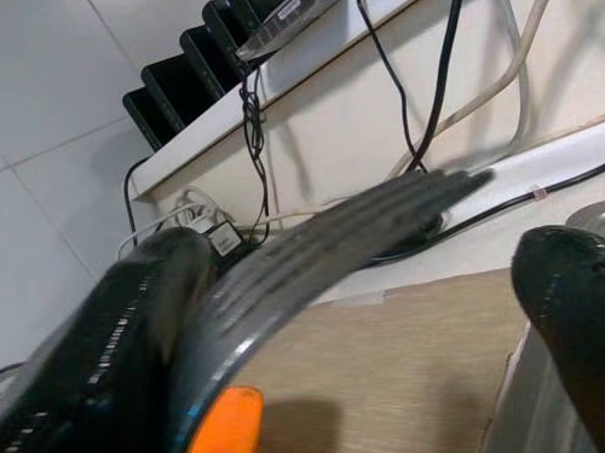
What is the true 3D distance from the spot at pixel column 376, row 381 to the spot at pixel column 347, row 245?
Answer:
27.4 cm.
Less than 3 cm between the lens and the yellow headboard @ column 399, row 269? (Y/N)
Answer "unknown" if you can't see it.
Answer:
unknown
Locate the grey metal fork and estimate the distance from the camera (centimetres). Answer "unknown" if you can't see it.
Answer:
column 356, row 225, 6.5 cm
